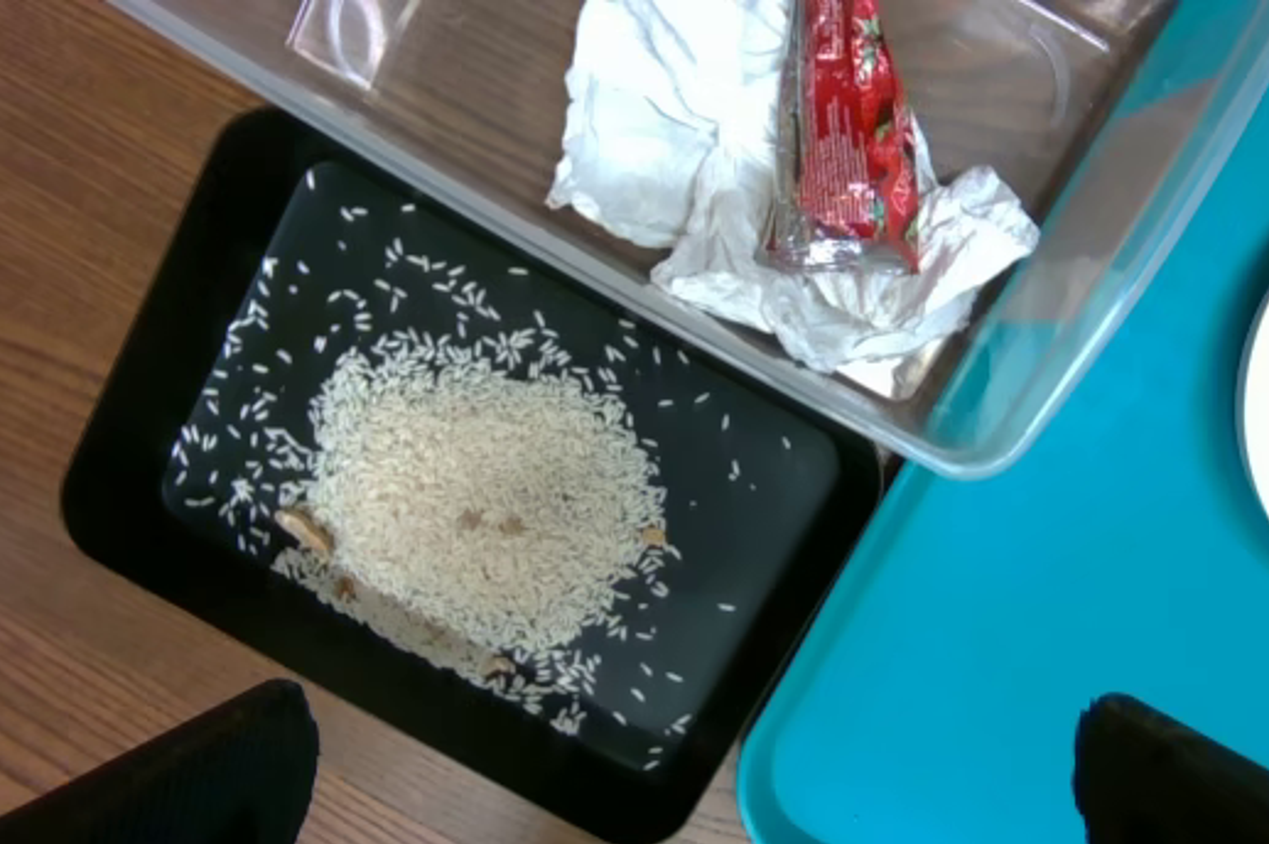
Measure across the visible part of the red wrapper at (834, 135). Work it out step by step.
Physical size ≈ 4.4 cm
Endpoints: (780, 134), (913, 138)
Size in the image = √((913 - 780)² + (138 - 134)²) = 133 px
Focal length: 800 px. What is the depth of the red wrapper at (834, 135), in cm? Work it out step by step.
Distance from the camera = focal length × physical size / size in the image = 800 × 4.4 / 133 = 26.5 cm
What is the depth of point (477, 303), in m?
0.318
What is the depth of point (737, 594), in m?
0.330
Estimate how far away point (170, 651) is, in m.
0.347
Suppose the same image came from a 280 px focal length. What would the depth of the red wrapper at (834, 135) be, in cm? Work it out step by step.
Distance from the camera = focal length × physical size / size in the image = 280 × 4.4 / 133 = 9.3 cm
